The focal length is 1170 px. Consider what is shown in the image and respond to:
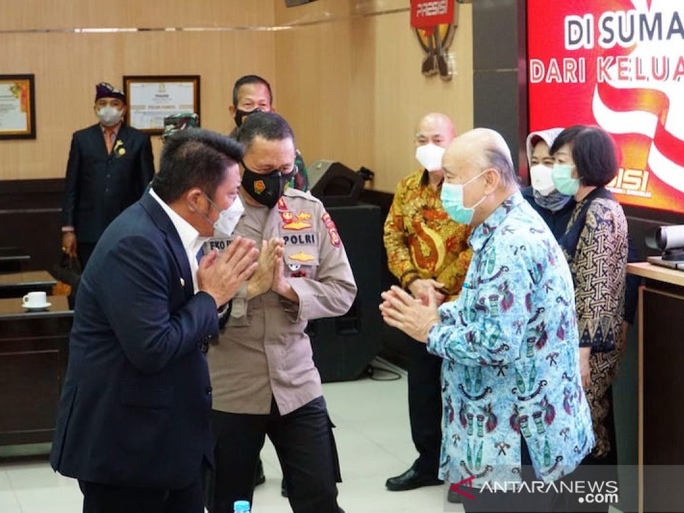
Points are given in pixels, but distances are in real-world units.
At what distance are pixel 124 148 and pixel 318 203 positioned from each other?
436 cm

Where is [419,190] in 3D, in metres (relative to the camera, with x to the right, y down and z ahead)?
(0.33, -0.29, 5.06)

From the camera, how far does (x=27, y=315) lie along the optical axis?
561 cm

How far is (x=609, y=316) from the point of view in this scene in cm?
406

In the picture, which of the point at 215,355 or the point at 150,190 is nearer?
the point at 150,190

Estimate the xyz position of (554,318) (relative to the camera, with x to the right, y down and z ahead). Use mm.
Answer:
(539, 157, 2972)

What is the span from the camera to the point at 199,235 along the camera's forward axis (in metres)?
2.95

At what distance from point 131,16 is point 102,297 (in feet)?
25.2

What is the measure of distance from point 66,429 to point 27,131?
24.2ft

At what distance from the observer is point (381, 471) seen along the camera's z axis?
5503 millimetres

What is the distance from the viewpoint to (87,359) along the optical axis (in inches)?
112

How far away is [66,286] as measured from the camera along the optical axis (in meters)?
6.98

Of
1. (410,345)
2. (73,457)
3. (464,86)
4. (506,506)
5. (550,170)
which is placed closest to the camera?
(506,506)

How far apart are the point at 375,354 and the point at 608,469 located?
3354mm

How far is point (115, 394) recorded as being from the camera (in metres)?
2.82

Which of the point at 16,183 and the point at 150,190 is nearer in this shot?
the point at 150,190

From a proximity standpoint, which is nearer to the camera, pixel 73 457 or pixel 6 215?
pixel 73 457

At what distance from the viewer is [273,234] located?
12.0 ft

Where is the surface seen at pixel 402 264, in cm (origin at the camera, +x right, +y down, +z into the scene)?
(26, 3, 507)

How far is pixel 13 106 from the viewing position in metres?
9.79

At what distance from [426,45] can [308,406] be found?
3.80 metres

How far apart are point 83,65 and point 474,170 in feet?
24.5

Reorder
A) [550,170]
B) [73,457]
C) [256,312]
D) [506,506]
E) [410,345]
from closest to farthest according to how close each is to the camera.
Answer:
[506,506] → [73,457] → [256,312] → [550,170] → [410,345]
